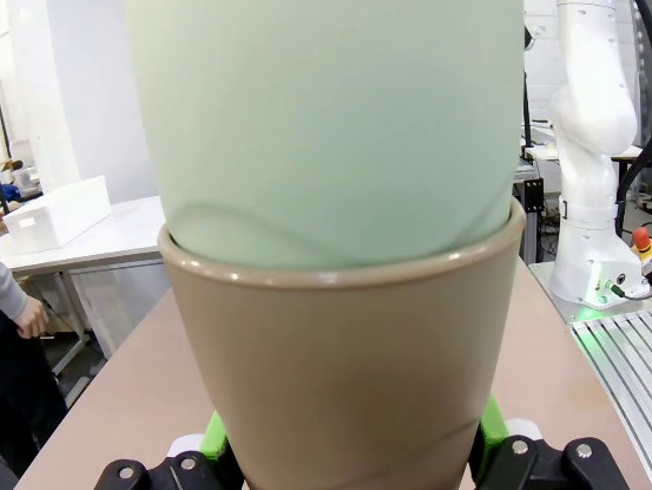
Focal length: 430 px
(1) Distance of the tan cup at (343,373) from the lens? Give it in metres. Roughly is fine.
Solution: Roughly 0.07 m from the viewpoint.
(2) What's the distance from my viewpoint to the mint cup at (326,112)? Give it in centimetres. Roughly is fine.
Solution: I'd estimate 6 cm.
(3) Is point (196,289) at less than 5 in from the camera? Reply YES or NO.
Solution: YES.
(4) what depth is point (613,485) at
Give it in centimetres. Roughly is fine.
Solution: About 7 cm.
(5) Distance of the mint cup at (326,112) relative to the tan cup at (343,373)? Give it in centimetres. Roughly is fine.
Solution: Roughly 4 cm in a straight line.
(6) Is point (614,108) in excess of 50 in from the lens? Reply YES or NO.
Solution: NO.
